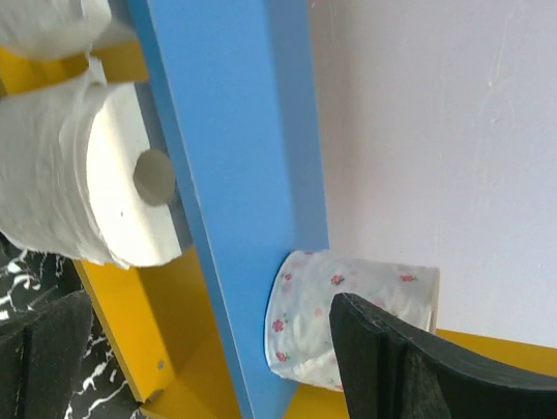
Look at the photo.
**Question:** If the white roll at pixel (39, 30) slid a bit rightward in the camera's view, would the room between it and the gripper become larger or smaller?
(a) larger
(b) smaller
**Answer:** (b)

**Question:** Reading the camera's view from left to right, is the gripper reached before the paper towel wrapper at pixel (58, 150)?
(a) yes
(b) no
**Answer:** (b)

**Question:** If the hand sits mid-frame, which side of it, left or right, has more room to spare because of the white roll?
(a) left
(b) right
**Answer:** (b)

